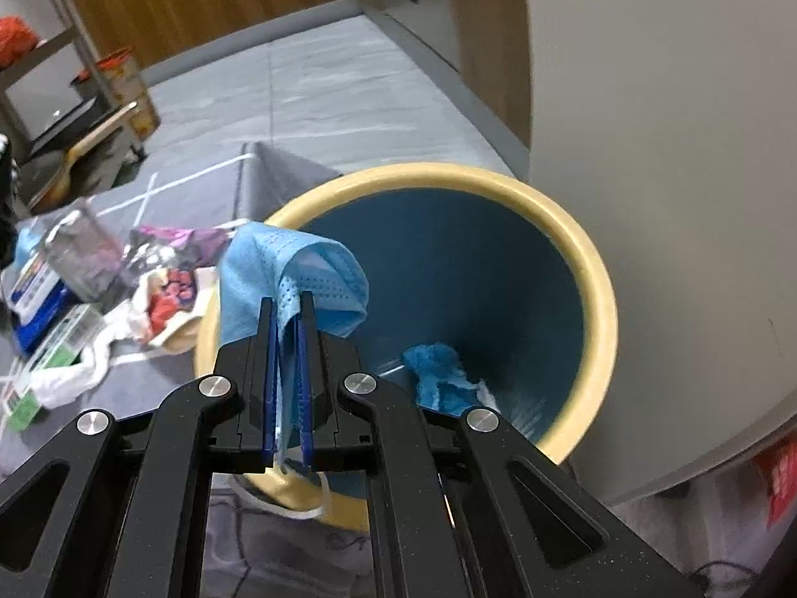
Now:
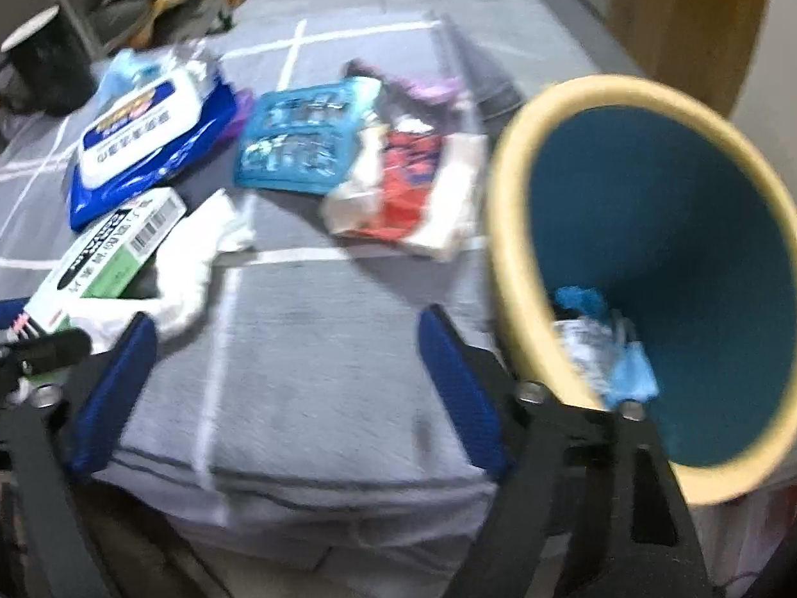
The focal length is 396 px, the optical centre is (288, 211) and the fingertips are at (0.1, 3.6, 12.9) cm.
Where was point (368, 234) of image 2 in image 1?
[148, 341]
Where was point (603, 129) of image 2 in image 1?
[374, 213]
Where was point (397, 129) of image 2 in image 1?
[172, 269]
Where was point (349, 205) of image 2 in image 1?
[136, 324]
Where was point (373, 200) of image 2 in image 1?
[145, 320]
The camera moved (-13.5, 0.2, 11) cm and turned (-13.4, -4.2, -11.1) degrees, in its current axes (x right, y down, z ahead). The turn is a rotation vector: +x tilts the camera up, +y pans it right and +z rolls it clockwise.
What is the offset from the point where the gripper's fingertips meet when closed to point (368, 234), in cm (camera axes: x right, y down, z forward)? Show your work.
Match in image 1: (148, 341)
Lens distortion: too large to triangulate
Depth by eye ≈ 18.7 cm
Right of the camera = (x − centre x) × depth / focal length = (368 − 288) × 18.7 / 396 = 3.8 cm
Down from the camera = (y − centre y) × depth / focal length = (234 − 211) × 18.7 / 396 = 1.1 cm
From the fingertips = (right, down, depth) − fingertips = (3.8, 1.1, 18.7) − (0.1, 3.6, 12.9) = (3.7, -2.5, 5.8) cm
If I closed now, would that point be between the fingertips? no
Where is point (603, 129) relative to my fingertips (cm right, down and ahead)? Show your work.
Match in image 1: (374, 213)
Lens distortion: too large to triangulate
Depth by eye ≈ 19.9 cm
Right of the camera ≈ 21.2 cm
Down from the camera ≈ -5.5 cm
From the fingertips = (right, down, depth) − fingertips = (21.2, -5.5, 19.9) − (0.1, 3.6, 12.9) = (21.1, -9.1, 7.0) cm
If I closed now, would that point be between the fingertips? no
